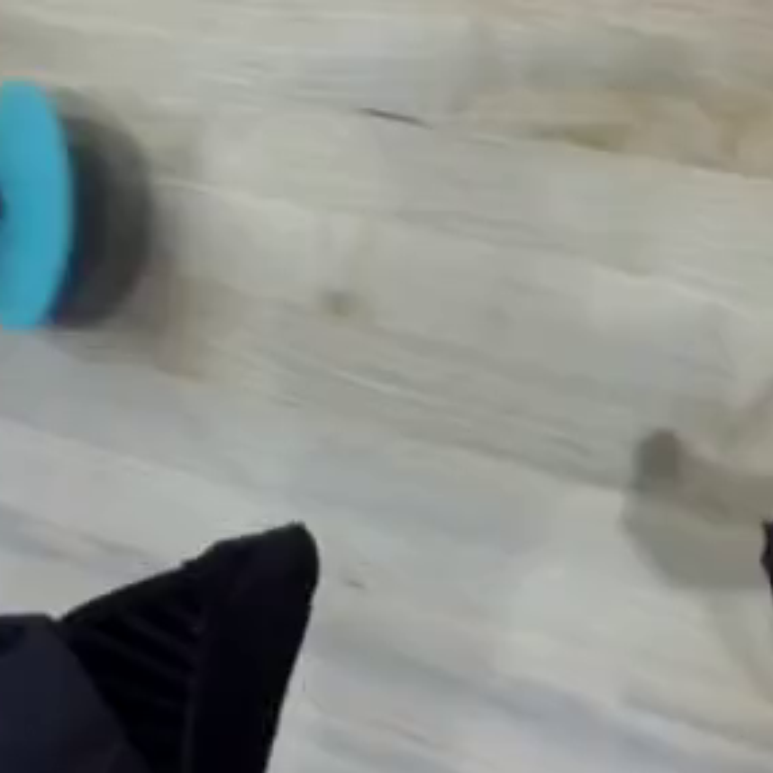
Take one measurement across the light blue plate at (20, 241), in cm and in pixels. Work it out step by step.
True span ~ 11.2 cm
Edges: (15, 328), (30, 85)
Span in the image = sqrt((30 - 15)**2 + (328 - 85)**2) = 243 px
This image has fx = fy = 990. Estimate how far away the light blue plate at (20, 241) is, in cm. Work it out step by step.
Depth = focal length * true span / span in the image = 990 * 11.2 / 243 = 45.6 cm
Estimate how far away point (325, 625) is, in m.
0.472
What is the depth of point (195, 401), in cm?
47.9
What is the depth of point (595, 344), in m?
0.419
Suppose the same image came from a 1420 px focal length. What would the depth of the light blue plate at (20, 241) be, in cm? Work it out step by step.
Depth = focal length * true span / span in the image = 1420 * 11.2 / 243 = 65.4 cm
